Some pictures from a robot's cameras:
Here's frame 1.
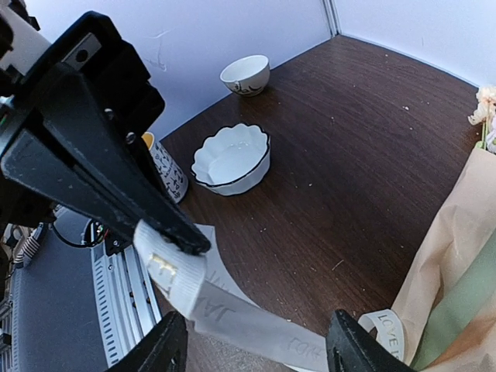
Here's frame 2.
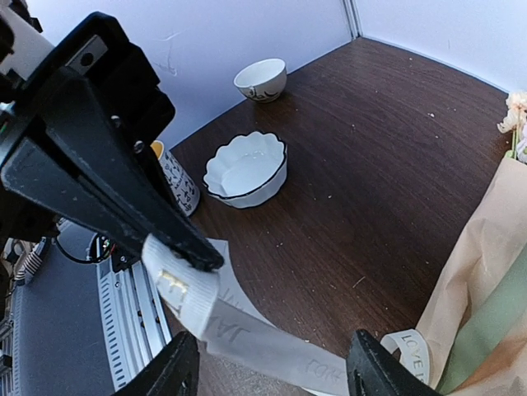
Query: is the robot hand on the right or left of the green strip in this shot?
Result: Left
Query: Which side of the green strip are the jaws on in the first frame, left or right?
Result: Left
